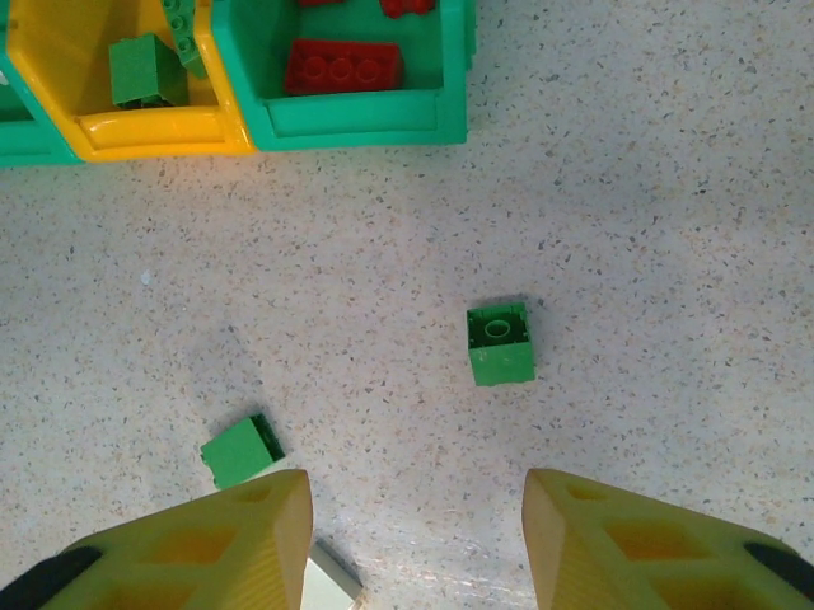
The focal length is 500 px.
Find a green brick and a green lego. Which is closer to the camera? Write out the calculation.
Green brick: pixel (247, 447), depth ~ 29.0 cm
Green lego: pixel (501, 355), depth ~ 25.1 cm
Compare the depths: 25.1 < 29.0
Closer to the camera: green lego
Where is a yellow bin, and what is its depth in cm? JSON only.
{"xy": [60, 41], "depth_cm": 28.4}
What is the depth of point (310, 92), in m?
0.282
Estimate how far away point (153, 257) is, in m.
0.329
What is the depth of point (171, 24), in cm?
30.4
